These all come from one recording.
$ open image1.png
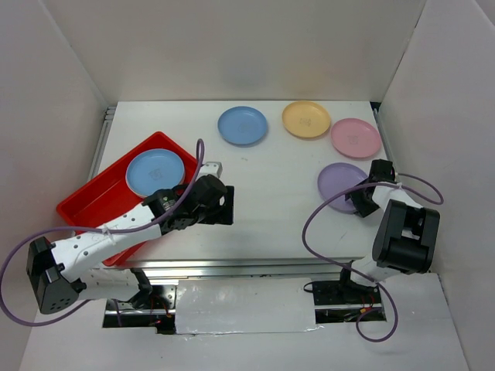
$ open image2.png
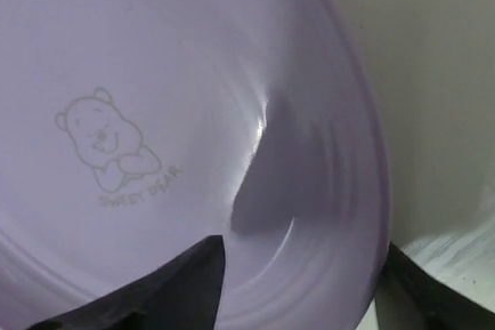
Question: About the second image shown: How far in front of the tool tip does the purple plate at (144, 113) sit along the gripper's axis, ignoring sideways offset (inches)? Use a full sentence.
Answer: The remaining forward travel before the fingers are even with the purple plate at (144, 113) is 1.1 in.

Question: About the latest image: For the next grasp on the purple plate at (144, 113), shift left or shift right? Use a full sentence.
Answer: To reach the purple plate at (144, 113), the hand has to go left.

